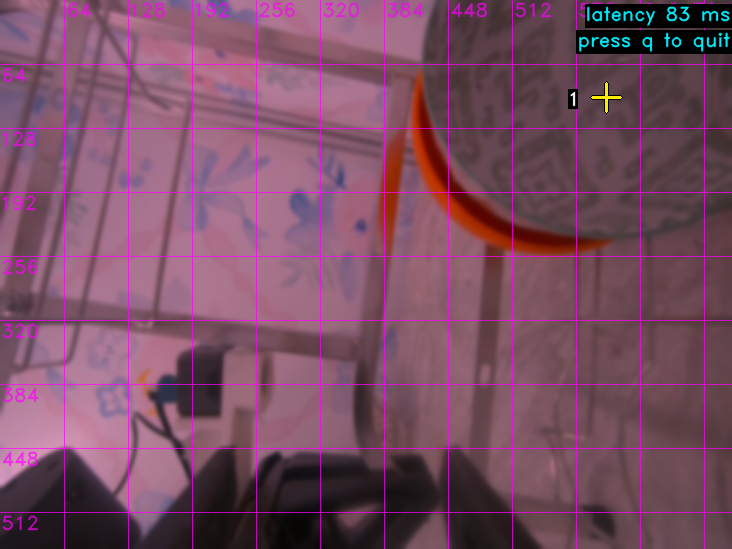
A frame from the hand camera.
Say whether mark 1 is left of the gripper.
No.
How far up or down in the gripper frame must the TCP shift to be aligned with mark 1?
Up: 8.4 cm.
